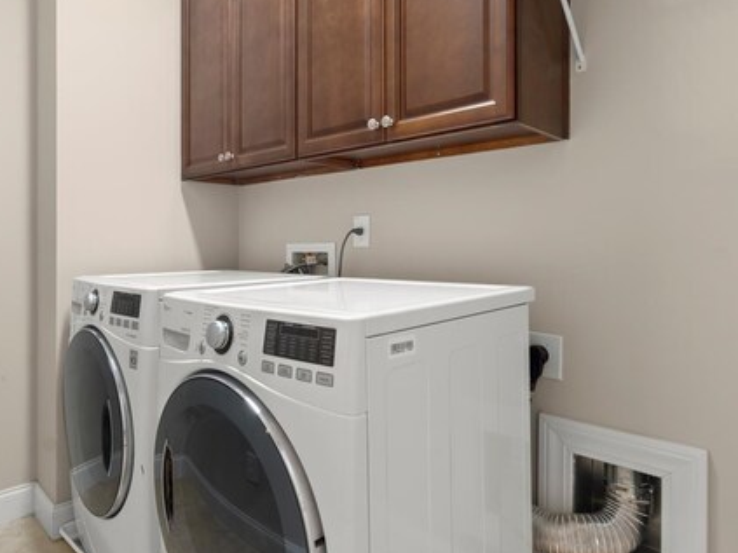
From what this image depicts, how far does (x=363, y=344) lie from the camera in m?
0.88

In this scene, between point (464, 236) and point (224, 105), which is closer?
point (464, 236)

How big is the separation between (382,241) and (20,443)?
5.93 ft

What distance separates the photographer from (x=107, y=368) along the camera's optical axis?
1.50 m

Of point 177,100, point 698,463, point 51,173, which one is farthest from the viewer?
point 177,100

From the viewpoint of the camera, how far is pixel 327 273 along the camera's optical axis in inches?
82.5

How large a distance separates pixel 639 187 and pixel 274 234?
152 cm

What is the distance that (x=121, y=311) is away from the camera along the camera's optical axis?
1480 millimetres

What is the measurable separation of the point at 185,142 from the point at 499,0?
1.57 meters

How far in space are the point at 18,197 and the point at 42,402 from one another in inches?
34.9

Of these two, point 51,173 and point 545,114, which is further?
point 51,173

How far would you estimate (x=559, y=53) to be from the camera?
1.39m

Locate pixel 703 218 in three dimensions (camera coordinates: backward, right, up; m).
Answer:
(-1.27, 0.79, 0.14)

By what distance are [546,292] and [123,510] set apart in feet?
4.64

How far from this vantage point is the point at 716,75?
1.24m

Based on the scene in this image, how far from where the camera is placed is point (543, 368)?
153cm

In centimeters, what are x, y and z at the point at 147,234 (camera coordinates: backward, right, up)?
(-218, -101, 19)

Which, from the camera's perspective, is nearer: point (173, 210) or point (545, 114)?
point (545, 114)

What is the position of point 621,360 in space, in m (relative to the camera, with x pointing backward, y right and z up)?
(-1.41, 0.66, -0.22)

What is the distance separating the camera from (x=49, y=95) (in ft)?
6.28

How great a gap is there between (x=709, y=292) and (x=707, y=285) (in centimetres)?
2

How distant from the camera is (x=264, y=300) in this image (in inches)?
45.3

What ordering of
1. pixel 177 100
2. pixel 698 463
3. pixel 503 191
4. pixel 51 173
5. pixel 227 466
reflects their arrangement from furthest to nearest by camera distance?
pixel 177 100, pixel 51 173, pixel 503 191, pixel 698 463, pixel 227 466
